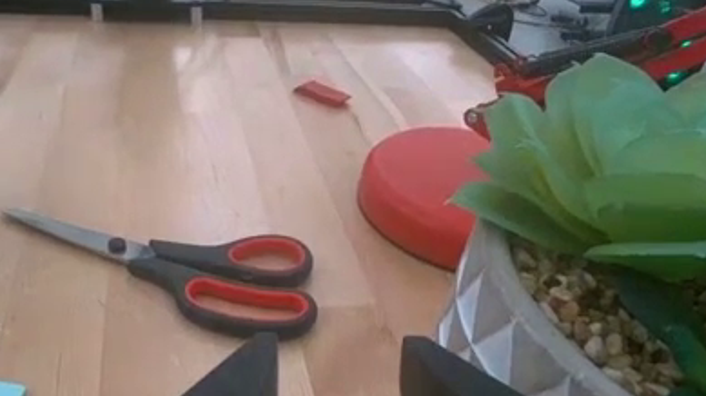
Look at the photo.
Operator: How far is the scissors located at column 200, row 271 displaced sideways from the gripper fingers?
Robot: Approximately 0.057 metres left.
Operator: Along the approach direction, how far is the scissors located at column 200, row 271 past the fingertips?
Robot: 0.201 metres more.
Operator: What is the projected distance from the fingertips to the plant located at column 676, row 182 along the approach direction?
Robot: Looks like 0.015 metres.
Operator: Which horizontal and vertical shift centers the end effector on the plant located at column 676, row 182?
Robot: Move the gripper 0.065 metres right and 0.033 metres up.
